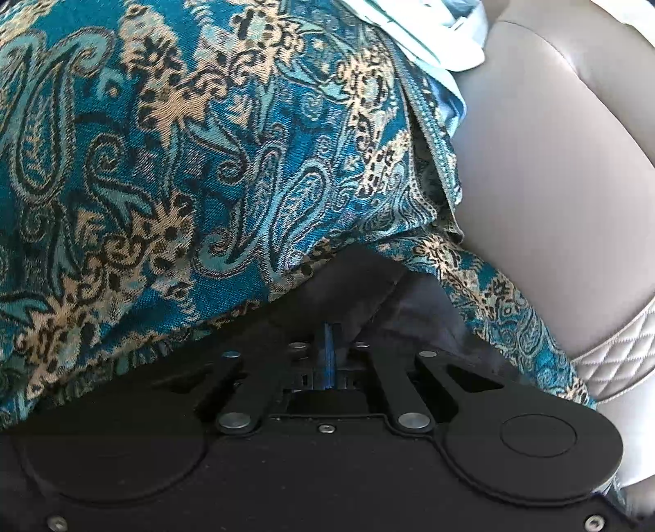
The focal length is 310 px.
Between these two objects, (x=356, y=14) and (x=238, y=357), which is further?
(x=356, y=14)

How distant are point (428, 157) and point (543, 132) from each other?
5.23 inches

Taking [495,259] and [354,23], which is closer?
[354,23]

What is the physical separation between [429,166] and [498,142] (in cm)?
8.6

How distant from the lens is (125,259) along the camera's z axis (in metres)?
0.111

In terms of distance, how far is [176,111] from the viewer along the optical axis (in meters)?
0.111

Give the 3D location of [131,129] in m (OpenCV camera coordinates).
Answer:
(-0.080, -0.053, 0.098)

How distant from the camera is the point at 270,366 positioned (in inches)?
3.39

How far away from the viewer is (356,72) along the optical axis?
0.604 ft

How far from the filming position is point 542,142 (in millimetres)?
232

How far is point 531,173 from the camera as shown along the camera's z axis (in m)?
0.244

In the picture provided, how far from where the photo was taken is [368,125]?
0.634 feet

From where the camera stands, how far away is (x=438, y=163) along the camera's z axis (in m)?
0.243

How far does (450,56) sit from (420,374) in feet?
0.951

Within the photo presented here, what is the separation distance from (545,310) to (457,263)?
0.113 metres

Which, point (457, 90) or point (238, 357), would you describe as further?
point (457, 90)

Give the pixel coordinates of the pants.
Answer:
(413, 303)

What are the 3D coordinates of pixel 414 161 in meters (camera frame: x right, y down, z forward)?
(0.081, -0.088, 0.264)
